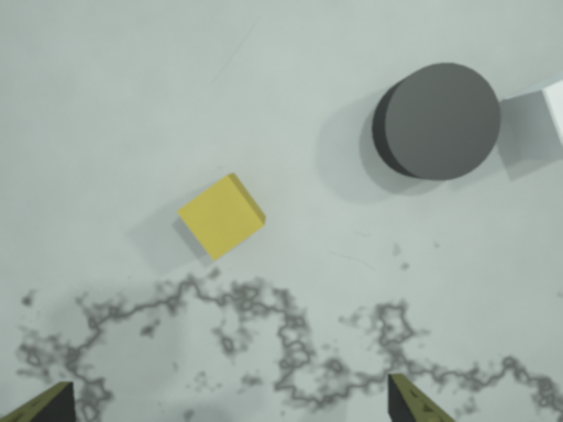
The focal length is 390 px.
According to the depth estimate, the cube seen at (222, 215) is 0.131 m from the camera.
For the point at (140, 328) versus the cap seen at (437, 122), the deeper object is the point at (140, 328).
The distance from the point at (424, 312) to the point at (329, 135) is 0.082 m.
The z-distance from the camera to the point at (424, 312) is 0.159 m.
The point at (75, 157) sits 0.149 m from the camera.
